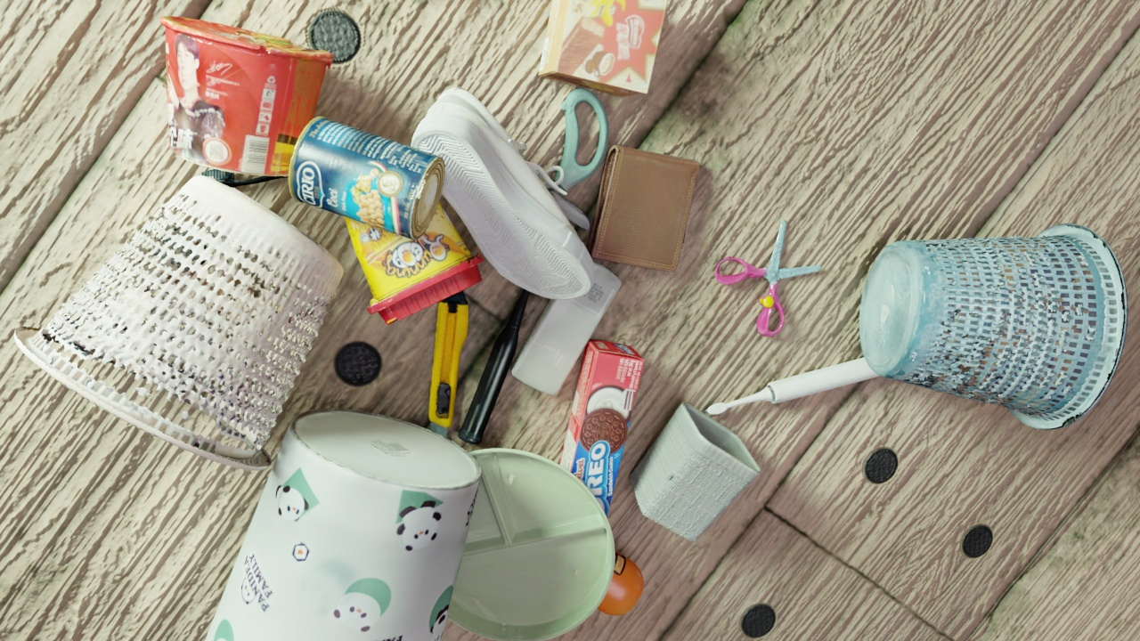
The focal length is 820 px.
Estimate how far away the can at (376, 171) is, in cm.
69.3
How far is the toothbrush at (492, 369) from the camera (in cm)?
86.3
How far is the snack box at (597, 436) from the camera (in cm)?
89.3
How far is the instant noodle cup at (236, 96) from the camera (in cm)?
70.4
